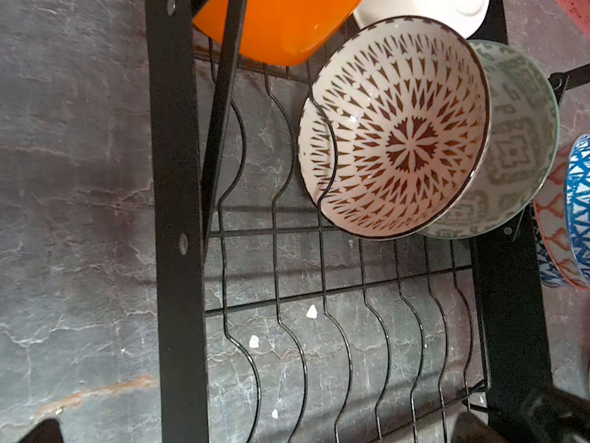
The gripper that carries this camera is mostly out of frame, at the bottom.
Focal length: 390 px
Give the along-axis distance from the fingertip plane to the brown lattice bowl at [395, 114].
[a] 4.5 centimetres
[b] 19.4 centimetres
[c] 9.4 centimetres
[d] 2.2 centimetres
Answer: [b]
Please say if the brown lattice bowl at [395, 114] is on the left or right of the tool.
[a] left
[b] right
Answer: [b]
